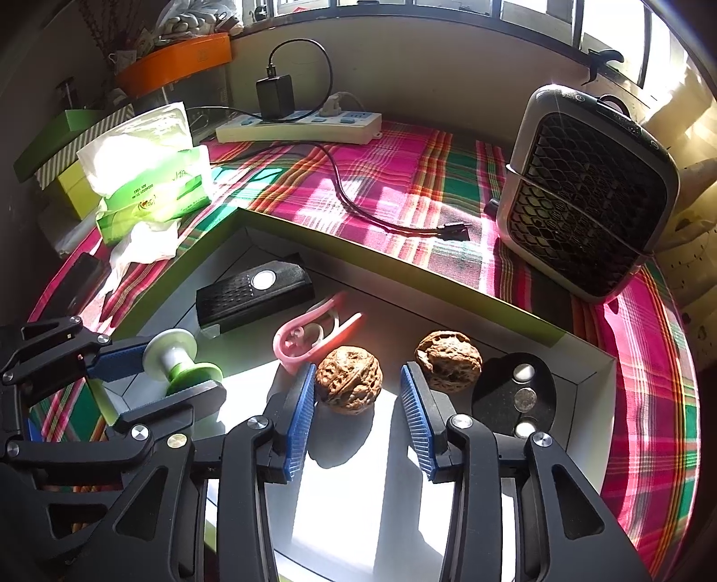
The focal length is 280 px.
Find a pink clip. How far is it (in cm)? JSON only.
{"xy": [292, 348], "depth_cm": 12.5}
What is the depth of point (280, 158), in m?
0.28
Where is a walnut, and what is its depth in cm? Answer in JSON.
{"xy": [349, 376], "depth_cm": 10.8}
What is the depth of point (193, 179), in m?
0.20
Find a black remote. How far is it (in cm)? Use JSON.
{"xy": [277, 285], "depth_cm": 13.7}
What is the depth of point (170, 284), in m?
0.14
